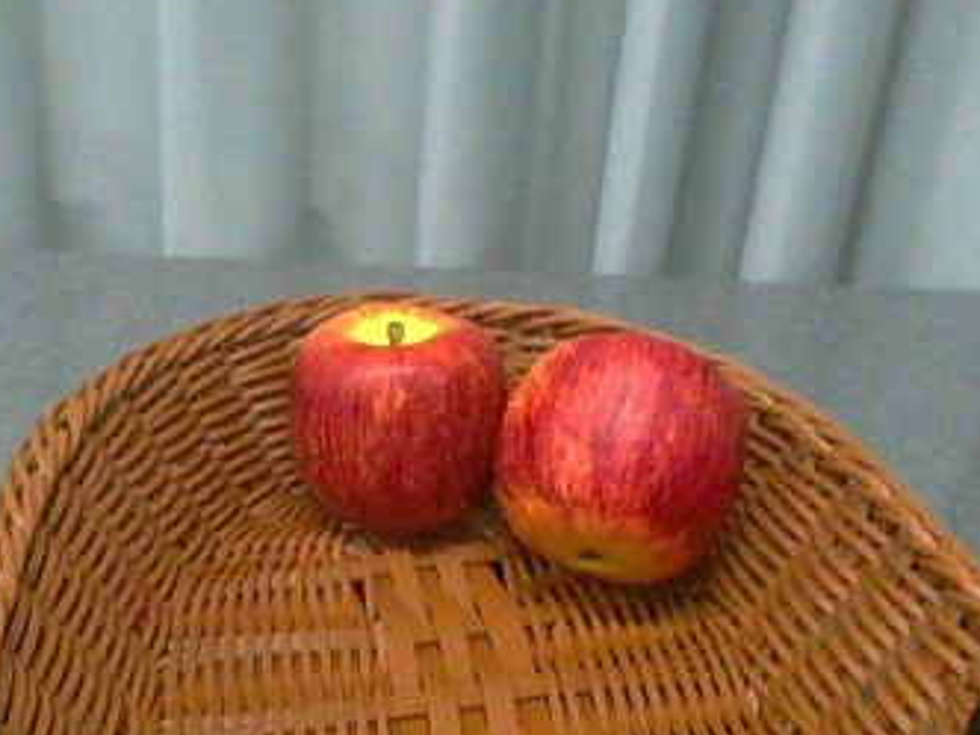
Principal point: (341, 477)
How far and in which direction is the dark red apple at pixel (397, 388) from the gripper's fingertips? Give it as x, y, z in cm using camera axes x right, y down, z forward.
[0.5, -4.4, 23.3]
